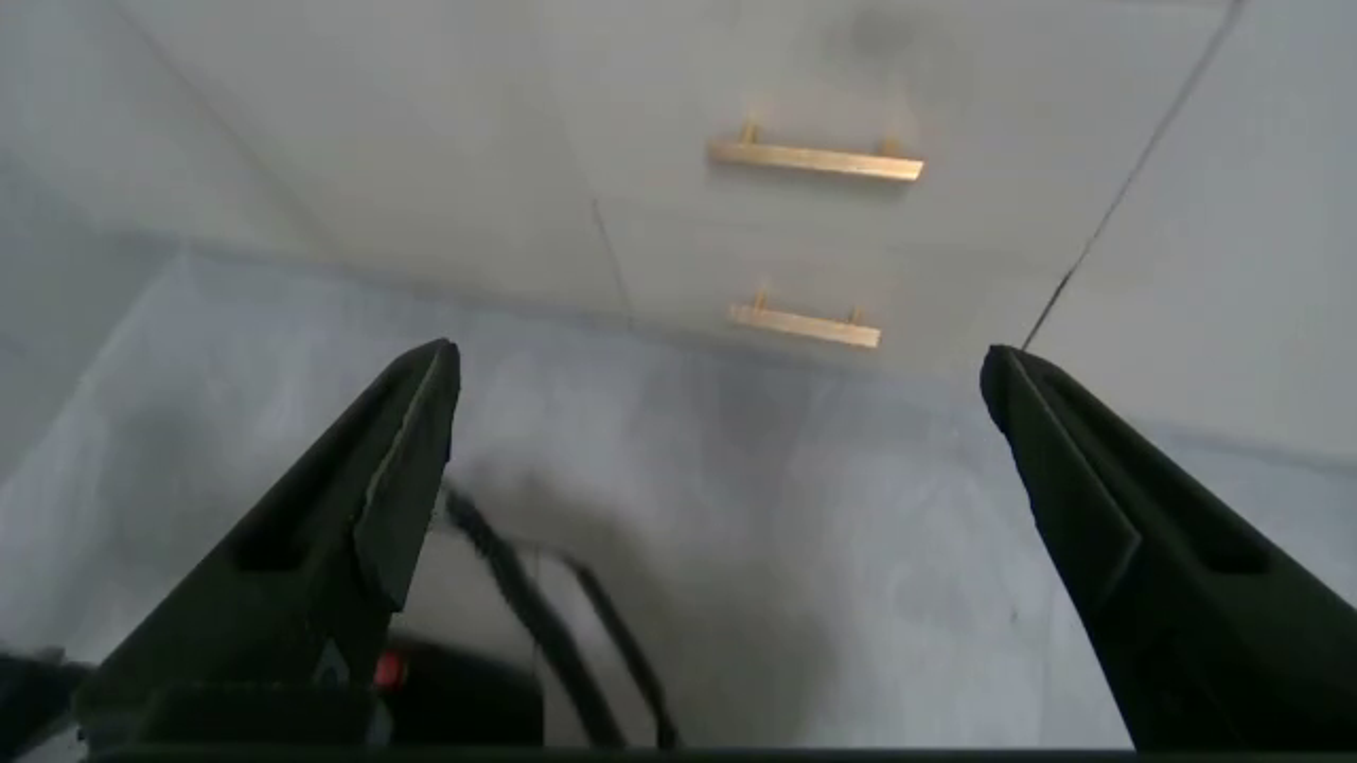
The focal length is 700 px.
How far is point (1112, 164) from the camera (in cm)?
41.9
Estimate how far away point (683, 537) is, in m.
0.782
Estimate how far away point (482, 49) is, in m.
0.478
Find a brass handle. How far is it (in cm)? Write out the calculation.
Pixel: (883, 166)
Edge pixels: (718, 140), (922, 162)
Size in the image = √((922 − 718)² + (162 − 140)²) = 205 px
Real size ≈ 13.9 cm
Distance = focal length × real size / size in the image = 700 × 13.9 / 205 = 47.5 cm
